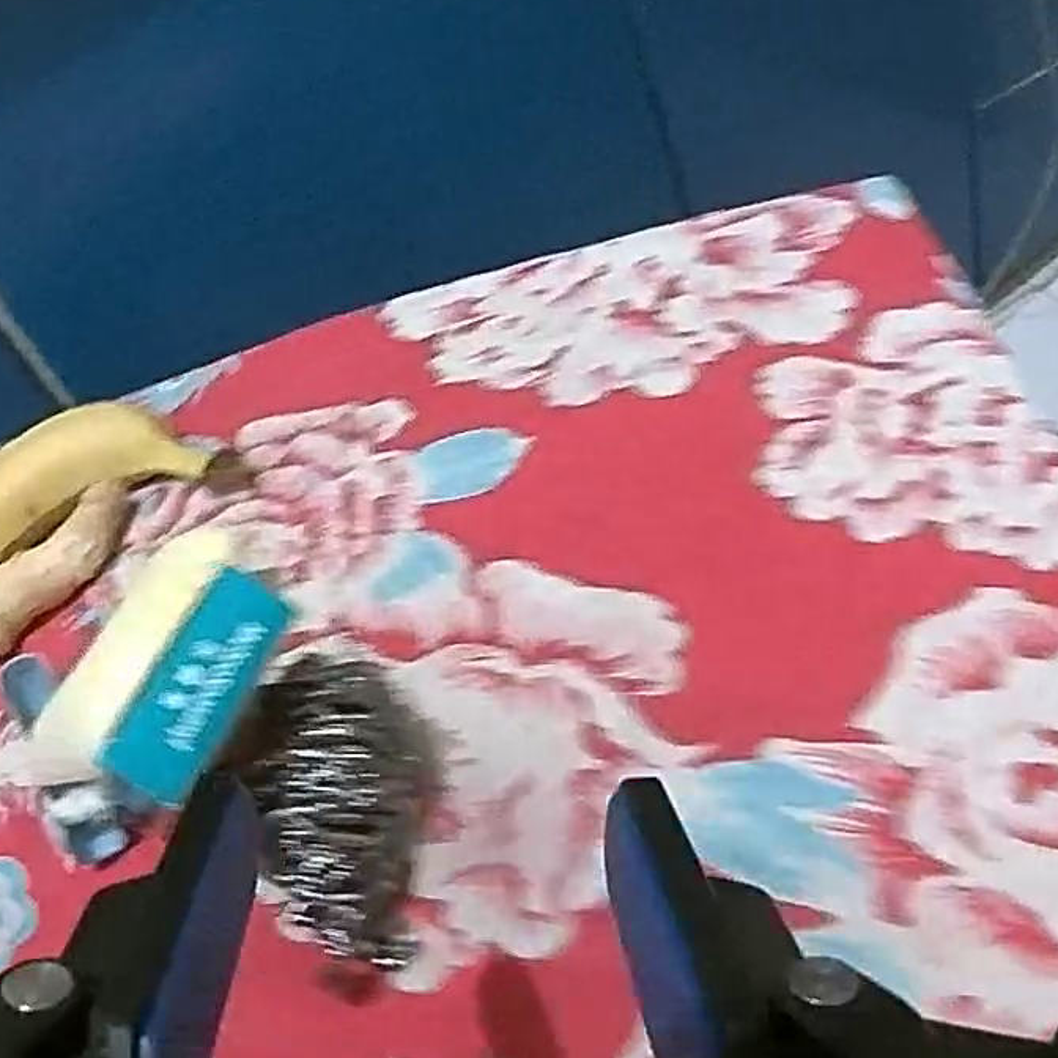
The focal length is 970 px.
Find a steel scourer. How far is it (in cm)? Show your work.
Location: (356, 795)
Endpoints: (308, 650), (392, 973)
Span in the image = sqrt((392 - 308)^2 + (973 - 650)^2) = 334 px
Physical span: about 7.8 cm
Distance from the camera = focal length * physical span / span in the image = 970 * 7.8 / 334 = 22.7 cm
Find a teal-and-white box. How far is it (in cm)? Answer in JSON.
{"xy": [191, 693], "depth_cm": 18.5}
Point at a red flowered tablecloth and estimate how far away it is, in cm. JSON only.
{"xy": [758, 613], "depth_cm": 23.3}
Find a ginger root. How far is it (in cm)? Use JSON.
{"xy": [33, 583], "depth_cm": 33.5}
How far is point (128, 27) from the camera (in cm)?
47.0
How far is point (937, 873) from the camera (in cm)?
17.3
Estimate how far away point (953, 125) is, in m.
0.79
